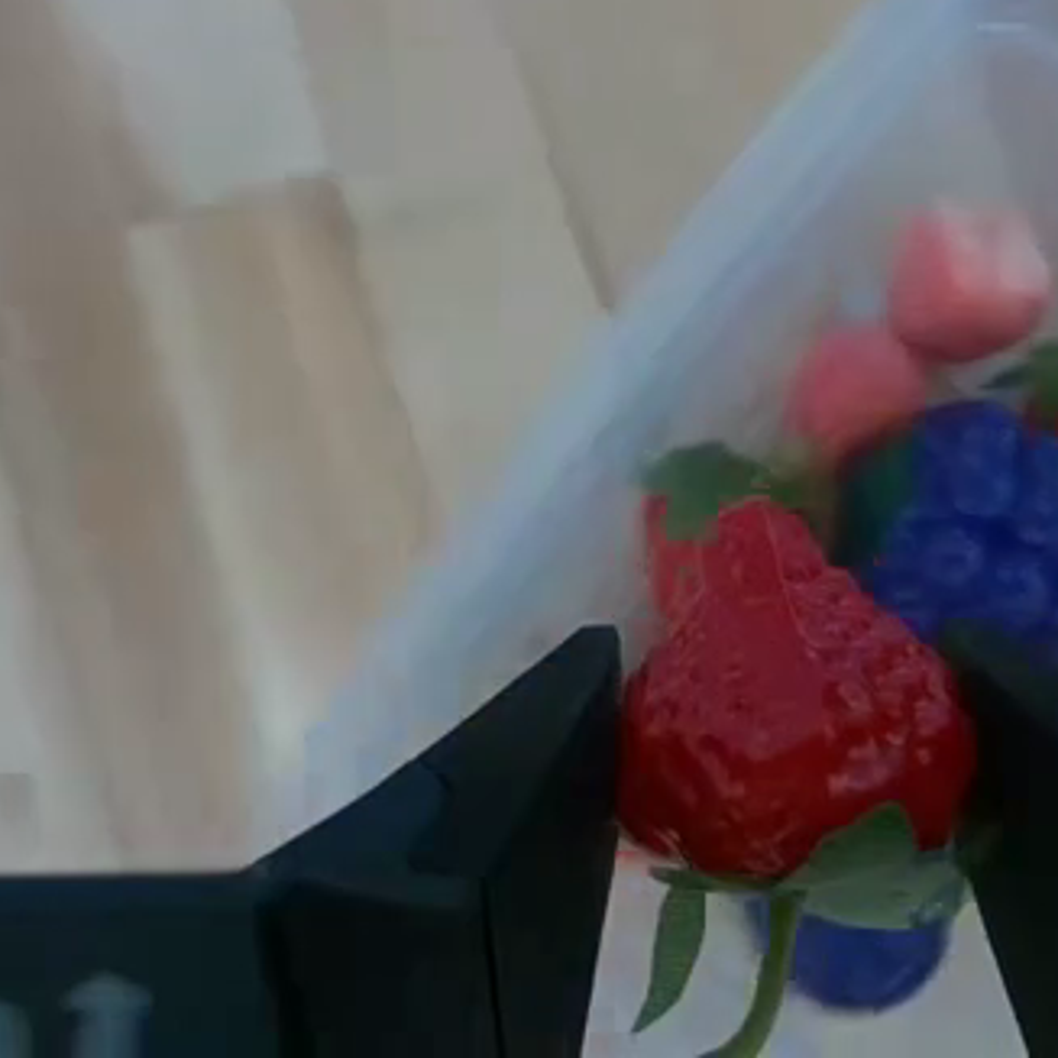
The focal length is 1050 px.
Input: Does the width of the fruit at column 972, row 286 fall short of 5 cm? Yes or no?
Output: yes
Input: Please say which way the fruit at column 972, row 286 must be moved horizontally for it to be centred in this photo.
Output: left
